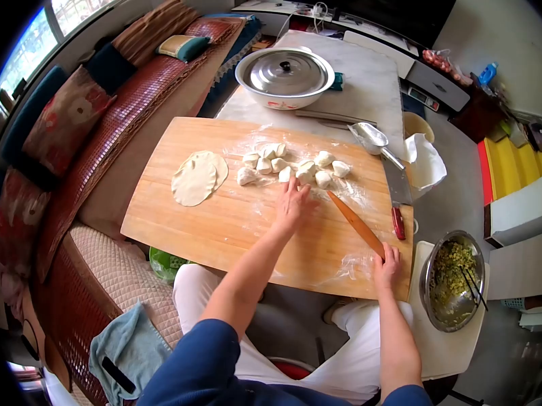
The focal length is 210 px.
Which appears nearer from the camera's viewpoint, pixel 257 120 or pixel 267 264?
pixel 267 264

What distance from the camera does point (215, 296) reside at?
0.321 m

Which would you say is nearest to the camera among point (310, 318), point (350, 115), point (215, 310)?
point (215, 310)

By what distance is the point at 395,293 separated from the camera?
46.2 centimetres

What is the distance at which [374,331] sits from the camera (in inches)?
15.61

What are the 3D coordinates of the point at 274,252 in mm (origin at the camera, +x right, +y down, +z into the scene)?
(6, 104, 431)

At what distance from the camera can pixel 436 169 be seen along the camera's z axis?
67.5 cm

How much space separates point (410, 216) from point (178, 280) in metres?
0.714

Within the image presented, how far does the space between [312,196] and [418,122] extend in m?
0.954

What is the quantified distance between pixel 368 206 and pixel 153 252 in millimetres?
867

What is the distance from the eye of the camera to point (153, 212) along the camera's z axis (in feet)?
1.920

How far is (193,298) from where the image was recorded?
44.9 centimetres

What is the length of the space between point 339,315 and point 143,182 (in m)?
0.879

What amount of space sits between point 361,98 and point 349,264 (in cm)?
71.2

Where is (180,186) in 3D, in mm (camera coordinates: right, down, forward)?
(-288, -55, 616)

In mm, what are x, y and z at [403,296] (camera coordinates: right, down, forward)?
(384, 275, 477)

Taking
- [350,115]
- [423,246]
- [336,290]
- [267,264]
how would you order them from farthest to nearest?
[350,115], [423,246], [336,290], [267,264]

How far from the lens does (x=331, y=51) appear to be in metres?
0.937

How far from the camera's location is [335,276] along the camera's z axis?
513mm

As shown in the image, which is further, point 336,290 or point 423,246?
point 423,246

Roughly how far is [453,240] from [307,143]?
1.984ft

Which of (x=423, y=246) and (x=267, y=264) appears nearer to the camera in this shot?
(x=267, y=264)

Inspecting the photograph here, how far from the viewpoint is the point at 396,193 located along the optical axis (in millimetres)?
583
